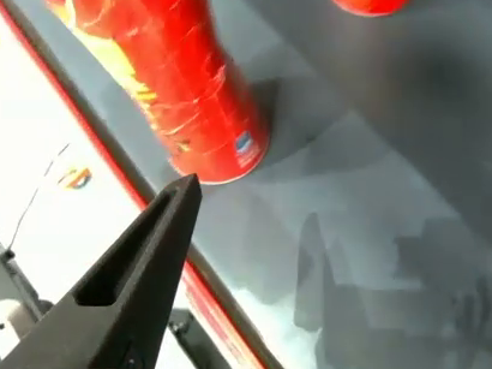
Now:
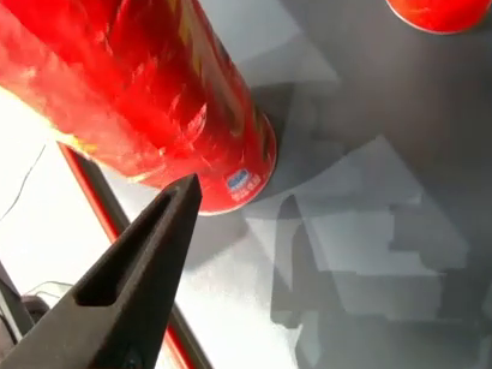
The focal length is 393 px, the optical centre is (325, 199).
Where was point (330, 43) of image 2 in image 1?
[305, 45]
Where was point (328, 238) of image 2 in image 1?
[318, 192]
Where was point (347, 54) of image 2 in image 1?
[319, 52]
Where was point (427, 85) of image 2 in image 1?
[386, 70]
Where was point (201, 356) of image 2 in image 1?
[223, 293]
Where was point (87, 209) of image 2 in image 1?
[118, 189]
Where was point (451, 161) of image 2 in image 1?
[411, 125]
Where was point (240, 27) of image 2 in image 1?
[231, 38]
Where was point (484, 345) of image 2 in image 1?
[452, 262]
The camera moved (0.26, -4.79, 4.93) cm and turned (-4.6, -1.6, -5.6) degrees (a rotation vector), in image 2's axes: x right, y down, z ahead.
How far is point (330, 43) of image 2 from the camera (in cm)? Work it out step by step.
In image 1: (305, 45)
Lens distortion: small
With the camera's turn undone = (305, 45) rotated by (4.6, 1.6, 5.6) degrees = (333, 7)
Parallax in y = 7 − 43 = -36 px
Pixels from centre = 7 − 199 = -192 px
Depth = (focal length × move down − pixels from centre × move ahead) / parallax = (393 × (-4.79) − (-192) × 4.93) / (-36) = (-1882.47 − (-946.56)) / (-36) = -935.91 / (-36) = 26.0 cm
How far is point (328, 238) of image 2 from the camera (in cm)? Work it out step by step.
In image 1: (318, 192)
Lens distortion: small
With the camera's turn undone = (318, 192) rotated by (4.6, 1.6, 5.6) degrees = (331, 160)
Parallax in y = 160 − 238 = -78 px
Pixels from centre = 160 − 199 = -39 px
Depth = (focal length × move down − pixels from centre × move ahead) / parallax = (393 × (-4.79) − (-39) × 4.93) / (-78) = (-1882.47 − (-192.27)) / (-78) = -1690.2 / (-78) = 21.7 cm
